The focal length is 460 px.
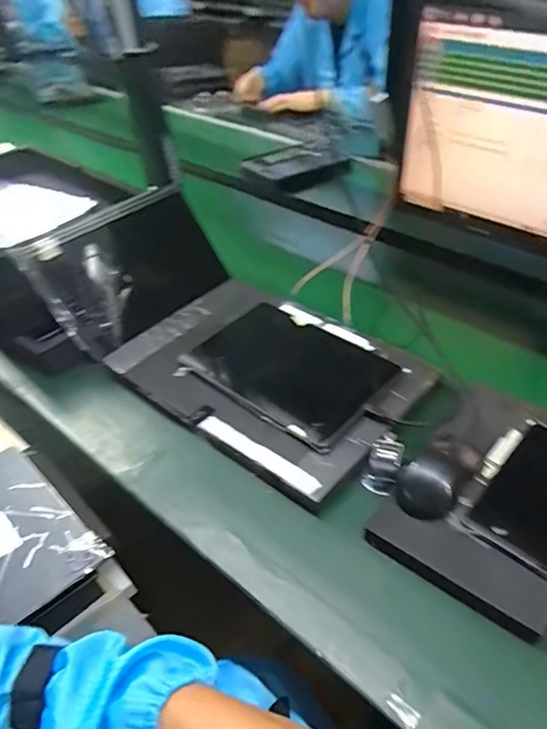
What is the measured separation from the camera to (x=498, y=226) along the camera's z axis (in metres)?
0.82

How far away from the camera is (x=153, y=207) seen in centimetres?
76.0

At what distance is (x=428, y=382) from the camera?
0.57m

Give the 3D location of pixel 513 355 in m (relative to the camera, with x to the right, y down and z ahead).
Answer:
(0.369, -0.006, 0.681)

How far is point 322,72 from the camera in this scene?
5.288 feet

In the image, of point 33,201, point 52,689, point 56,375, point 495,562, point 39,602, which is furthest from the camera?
point 33,201

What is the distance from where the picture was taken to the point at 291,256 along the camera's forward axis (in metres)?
1.06

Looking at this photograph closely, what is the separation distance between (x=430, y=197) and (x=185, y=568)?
727mm

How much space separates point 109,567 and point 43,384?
0.28 meters

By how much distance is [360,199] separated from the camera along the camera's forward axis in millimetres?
1209

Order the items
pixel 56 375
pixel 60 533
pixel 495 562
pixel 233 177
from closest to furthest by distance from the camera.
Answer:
1. pixel 495 562
2. pixel 60 533
3. pixel 56 375
4. pixel 233 177

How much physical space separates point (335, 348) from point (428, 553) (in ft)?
1.00

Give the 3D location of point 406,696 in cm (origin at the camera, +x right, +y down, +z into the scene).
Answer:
(11.3, 28.2, 33.5)

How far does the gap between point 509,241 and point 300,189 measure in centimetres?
52.9

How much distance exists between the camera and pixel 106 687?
288 millimetres

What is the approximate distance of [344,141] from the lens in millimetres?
1448

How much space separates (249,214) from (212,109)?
0.78m

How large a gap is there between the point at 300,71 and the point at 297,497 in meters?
1.53

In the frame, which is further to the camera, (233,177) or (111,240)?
(233,177)

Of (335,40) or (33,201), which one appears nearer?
(33,201)

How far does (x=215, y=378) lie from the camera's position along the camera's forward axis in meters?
0.62

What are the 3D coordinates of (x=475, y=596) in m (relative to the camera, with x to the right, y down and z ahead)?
(0.185, 0.215, 0.372)

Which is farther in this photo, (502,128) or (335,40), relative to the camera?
(335,40)
